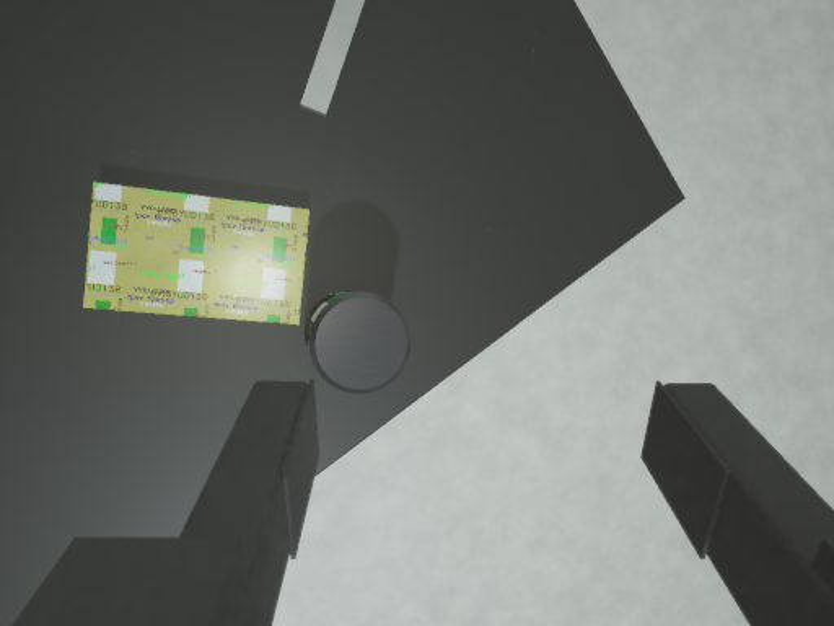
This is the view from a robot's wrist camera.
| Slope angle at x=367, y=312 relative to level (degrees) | 0 |
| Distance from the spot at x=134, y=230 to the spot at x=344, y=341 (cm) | 19.6 |
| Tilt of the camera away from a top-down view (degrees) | 13 |
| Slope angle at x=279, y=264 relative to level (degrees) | 0 |
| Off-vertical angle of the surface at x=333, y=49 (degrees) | 90 |
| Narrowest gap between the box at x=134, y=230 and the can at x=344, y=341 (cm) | 0.5 |
